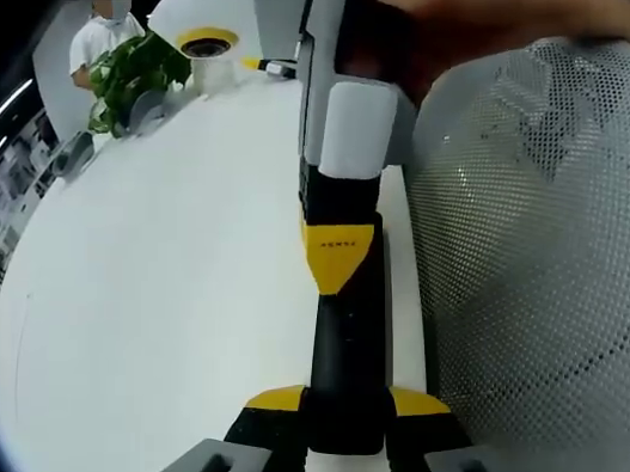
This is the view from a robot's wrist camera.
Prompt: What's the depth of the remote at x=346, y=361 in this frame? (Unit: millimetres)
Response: approx. 105 mm

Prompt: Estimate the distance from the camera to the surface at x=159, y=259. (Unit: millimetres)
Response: approx. 190 mm

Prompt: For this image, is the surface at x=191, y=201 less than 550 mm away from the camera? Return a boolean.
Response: true

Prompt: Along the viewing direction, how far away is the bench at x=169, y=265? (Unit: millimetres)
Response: approx. 184 mm

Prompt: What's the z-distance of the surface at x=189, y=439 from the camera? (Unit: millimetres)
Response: approx. 102 mm

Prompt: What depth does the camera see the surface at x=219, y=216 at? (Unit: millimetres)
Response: approx. 208 mm

